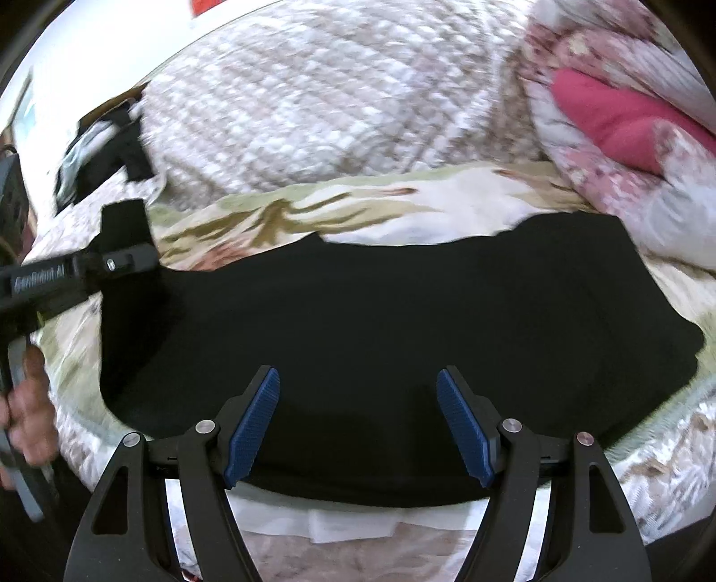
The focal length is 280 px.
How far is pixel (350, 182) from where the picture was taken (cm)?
Its depth is about 42.6 cm.
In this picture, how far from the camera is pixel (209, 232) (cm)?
That's 41.8 cm.
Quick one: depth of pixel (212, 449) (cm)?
Roughly 6.4 cm.
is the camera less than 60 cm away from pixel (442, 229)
yes
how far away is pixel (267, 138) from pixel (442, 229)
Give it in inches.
Approximately 16.6 in.
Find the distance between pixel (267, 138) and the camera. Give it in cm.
Approximately 47.0 cm.
